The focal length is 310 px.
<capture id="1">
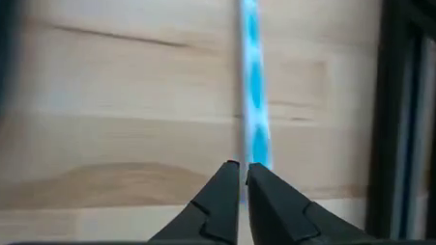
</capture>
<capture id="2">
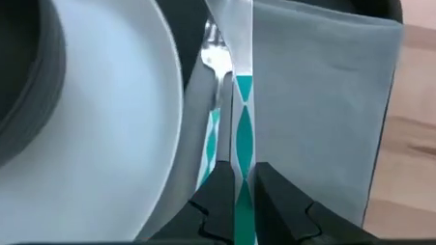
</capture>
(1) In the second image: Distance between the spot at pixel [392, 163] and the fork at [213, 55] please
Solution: 144 millimetres
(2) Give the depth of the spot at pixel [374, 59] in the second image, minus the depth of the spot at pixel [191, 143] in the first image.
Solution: 55 millimetres
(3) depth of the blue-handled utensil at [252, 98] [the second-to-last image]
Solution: 178 millimetres
